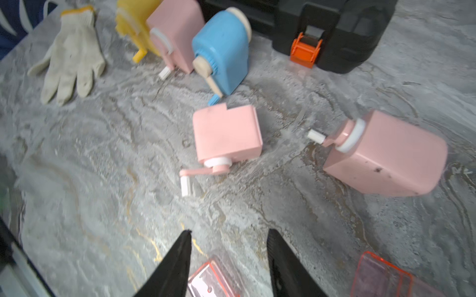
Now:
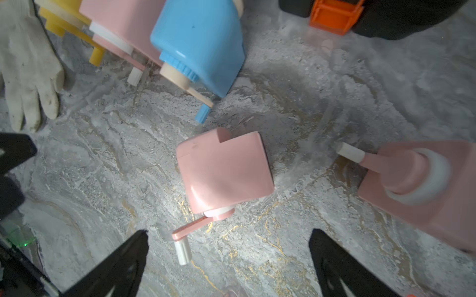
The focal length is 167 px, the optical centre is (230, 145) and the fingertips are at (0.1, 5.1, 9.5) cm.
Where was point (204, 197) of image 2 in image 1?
[209, 146]
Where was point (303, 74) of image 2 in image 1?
[285, 88]
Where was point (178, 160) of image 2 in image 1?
[193, 121]
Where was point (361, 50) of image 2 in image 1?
[322, 78]
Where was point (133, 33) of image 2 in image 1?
[179, 39]
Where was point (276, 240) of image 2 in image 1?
[260, 206]
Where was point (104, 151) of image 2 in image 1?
[122, 126]
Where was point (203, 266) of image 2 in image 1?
[193, 230]
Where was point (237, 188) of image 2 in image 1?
[235, 142]
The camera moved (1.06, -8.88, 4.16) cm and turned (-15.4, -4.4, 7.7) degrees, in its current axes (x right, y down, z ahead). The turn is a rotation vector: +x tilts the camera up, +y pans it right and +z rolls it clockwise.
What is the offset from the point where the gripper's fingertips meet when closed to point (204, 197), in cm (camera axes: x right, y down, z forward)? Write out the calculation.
Same point in image 1: (209, 146)
Lens distortion: small
Without the rotation = (209, 146) rotated by (15.4, 4.4, -7.7) degrees = (219, 102)
Shift in y = 102 - 197 = -95 px
Pixels from centre = 102 - 145 = -43 px
Depth = (focal length × move down - pixels from centre × move ahead) / shift = (167 × (-8.88) - (-43) × 4.16) / (-95) = (-1482.96 - (-178.88)) / (-95) = -1304.08 / (-95) = 13.7 cm
Right of the camera ≈ -2.2 cm
Down from the camera ≈ 4.0 cm
From the fingertips = (right, down, depth) - fingertips = (-2.2, 4.0, 13.7) - (0.1, 5.1, 9.5) = (-2.3, -1.1, 4.2) cm
Between the fingers? no
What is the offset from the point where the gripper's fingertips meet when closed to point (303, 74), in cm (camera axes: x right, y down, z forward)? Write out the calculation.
Same point in image 1: (285, 88)
Lens distortion: small
Without the rotation = (285, 88) rotated by (15.4, 4.4, -7.7) degrees = (296, 19)
Shift in y = 19 - 74 = -55 px
Pixels from centre = 19 - 145 = -126 px
Depth = (focal length × move down - pixels from centre × move ahead) / shift = (167 × (-8.88) - (-126) × 4.16) / (-55) = (-1482.96 - (-524.16)) / (-55) = -958.8 / (-55) = 17.4 cm
Right of the camera ≈ 7.6 cm
Down from the camera ≈ -6.9 cm
From the fingertips = (right, down, depth) - fingertips = (7.6, -6.9, 17.4) - (0.1, 5.1, 9.5) = (7.5, -12.0, 7.9) cm
Between the fingers? no
